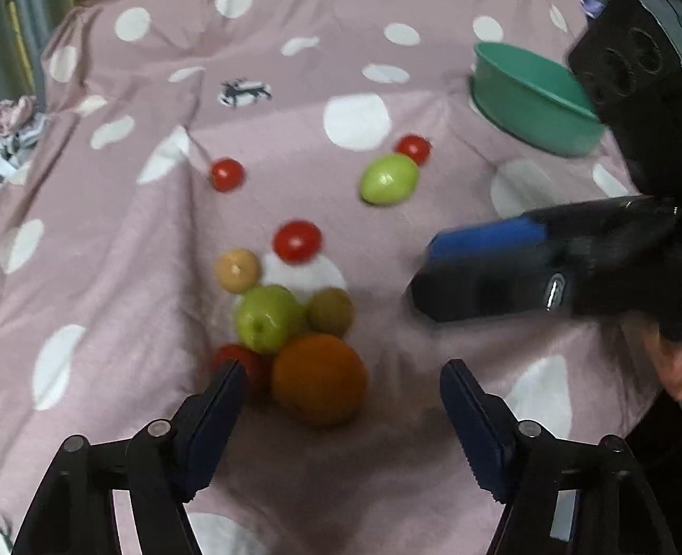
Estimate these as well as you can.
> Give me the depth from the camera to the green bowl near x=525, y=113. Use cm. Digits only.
26.8
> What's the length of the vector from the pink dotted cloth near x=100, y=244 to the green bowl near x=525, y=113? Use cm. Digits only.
42.3
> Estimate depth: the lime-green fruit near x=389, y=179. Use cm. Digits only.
21.7
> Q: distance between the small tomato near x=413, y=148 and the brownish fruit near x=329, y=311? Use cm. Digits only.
16.7
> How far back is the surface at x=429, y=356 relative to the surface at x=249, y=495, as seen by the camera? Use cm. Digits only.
6.0
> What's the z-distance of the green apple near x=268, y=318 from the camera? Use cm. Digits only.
14.0
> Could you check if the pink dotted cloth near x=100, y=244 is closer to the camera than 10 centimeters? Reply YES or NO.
NO
